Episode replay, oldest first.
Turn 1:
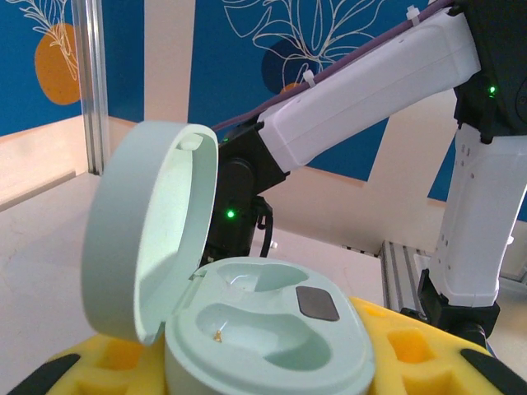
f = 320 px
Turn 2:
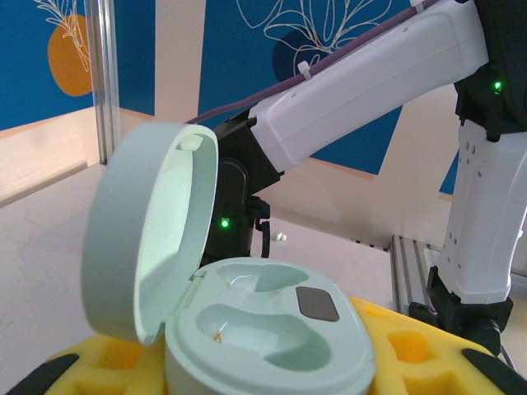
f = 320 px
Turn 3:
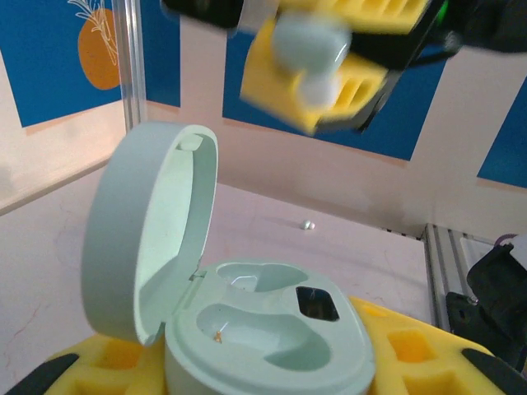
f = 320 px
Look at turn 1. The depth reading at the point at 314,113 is 27.8cm.
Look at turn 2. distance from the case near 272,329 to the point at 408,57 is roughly 22.7cm
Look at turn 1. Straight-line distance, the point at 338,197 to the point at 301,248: 15.1cm.
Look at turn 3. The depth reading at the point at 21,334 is 37.2cm.
